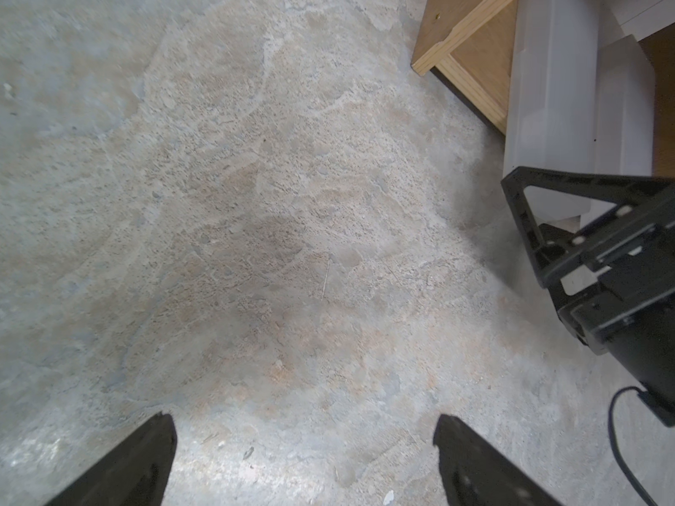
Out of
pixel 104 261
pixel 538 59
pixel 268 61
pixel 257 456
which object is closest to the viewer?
pixel 104 261

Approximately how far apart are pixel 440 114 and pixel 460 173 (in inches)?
1.75

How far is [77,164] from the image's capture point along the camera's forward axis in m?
0.106

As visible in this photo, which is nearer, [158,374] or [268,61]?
[158,374]

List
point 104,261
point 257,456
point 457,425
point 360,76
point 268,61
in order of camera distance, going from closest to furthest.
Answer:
point 457,425 < point 104,261 < point 257,456 < point 268,61 < point 360,76

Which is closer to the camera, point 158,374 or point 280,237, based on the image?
point 158,374

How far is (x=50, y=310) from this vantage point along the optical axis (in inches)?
3.82

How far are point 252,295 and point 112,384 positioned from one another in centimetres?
6.7

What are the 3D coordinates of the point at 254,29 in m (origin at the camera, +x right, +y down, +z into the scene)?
(-0.046, -0.113, 0.153)

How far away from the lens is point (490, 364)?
0.779 feet

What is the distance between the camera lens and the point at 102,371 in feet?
0.341

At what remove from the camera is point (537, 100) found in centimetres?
22.0

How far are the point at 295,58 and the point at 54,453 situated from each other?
0.208 m

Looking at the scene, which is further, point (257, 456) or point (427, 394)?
point (427, 394)

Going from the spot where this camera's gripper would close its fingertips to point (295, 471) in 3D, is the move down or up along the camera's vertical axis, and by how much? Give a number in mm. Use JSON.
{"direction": "down", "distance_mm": 54}

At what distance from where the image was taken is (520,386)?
25.8 cm

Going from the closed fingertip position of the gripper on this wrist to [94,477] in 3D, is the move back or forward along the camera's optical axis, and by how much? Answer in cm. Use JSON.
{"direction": "back", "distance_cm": 3.5}

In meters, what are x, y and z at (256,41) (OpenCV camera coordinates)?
(-0.045, -0.107, 0.153)

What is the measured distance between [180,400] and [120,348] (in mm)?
34

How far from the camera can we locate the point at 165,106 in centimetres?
12.6

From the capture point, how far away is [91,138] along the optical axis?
109 mm

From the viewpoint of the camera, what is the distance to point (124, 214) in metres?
0.113

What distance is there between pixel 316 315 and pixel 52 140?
0.138m

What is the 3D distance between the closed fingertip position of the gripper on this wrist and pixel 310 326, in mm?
65

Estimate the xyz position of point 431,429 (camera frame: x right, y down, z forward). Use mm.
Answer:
(63, 113, 198)

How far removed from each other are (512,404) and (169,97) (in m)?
0.316

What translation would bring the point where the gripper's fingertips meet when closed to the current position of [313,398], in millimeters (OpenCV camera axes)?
(-4, 22, 61)
